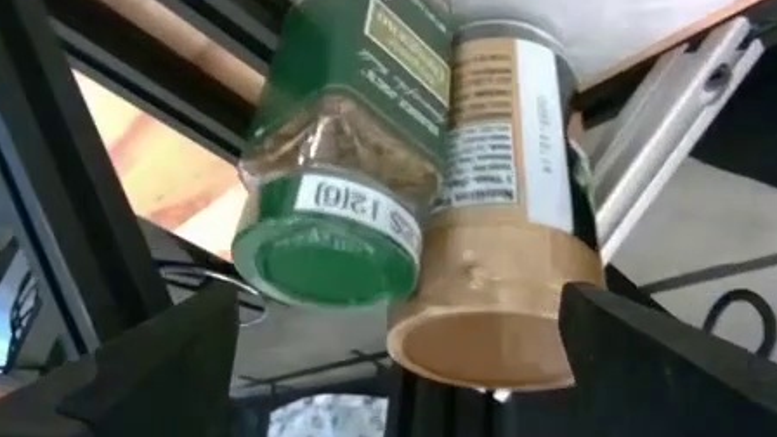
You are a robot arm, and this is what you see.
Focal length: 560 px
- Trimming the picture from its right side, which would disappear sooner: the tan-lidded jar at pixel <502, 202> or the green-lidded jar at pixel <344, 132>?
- the tan-lidded jar
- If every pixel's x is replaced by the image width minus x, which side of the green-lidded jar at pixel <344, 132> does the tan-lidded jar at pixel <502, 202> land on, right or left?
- left
